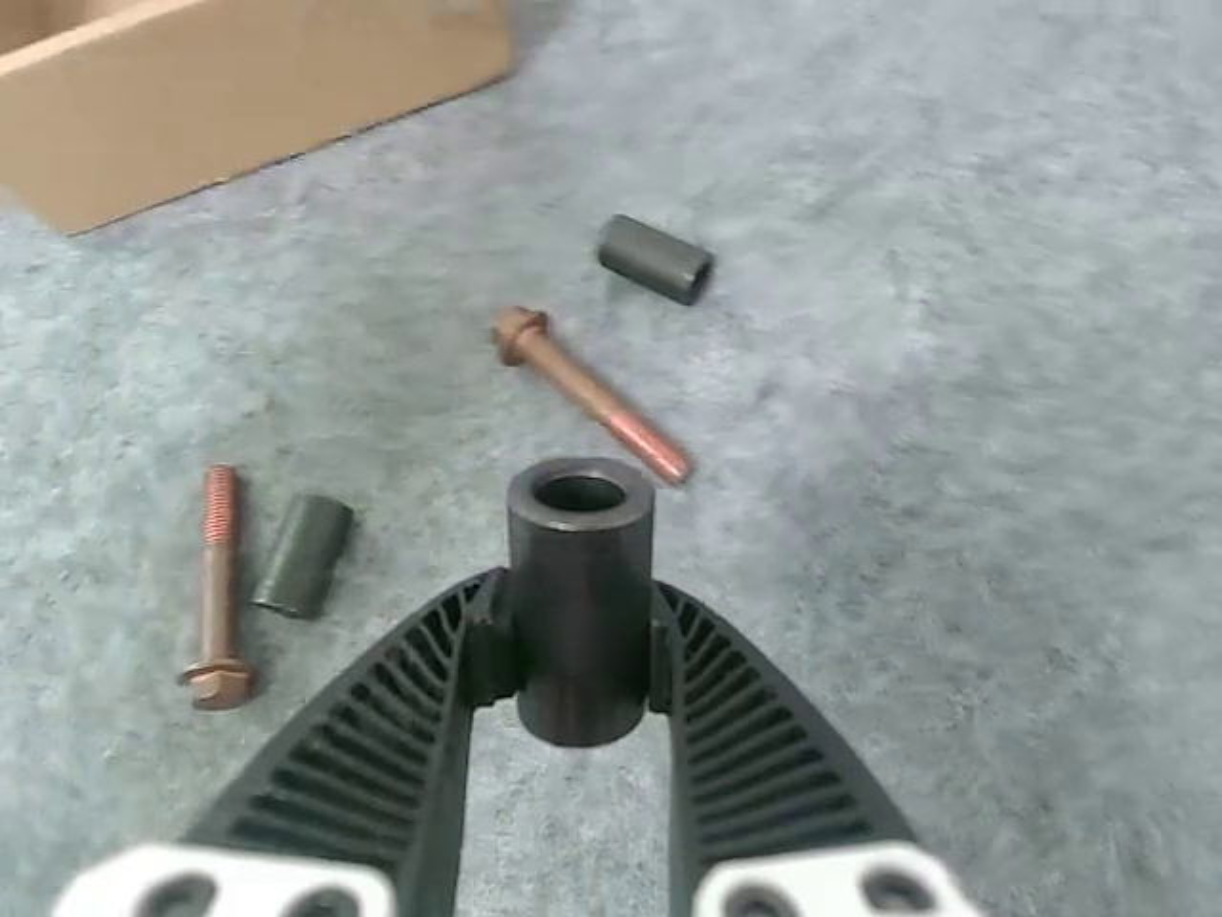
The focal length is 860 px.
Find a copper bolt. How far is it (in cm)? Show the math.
Position in the image: (520, 333)
Edges: (499, 313), (664, 480)
Size in pixels = √((664 − 499)² + (480 − 313)²) = 235 px
Real size ≈ 7.3 cm
Depth = focal length × real size / size in pixels = 860 × 7.3 / 235 = 26.7 cm
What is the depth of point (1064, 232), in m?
0.263
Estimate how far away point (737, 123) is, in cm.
29.9
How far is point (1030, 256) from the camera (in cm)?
26.2
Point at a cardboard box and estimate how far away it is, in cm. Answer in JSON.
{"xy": [138, 104], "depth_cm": 28.5}
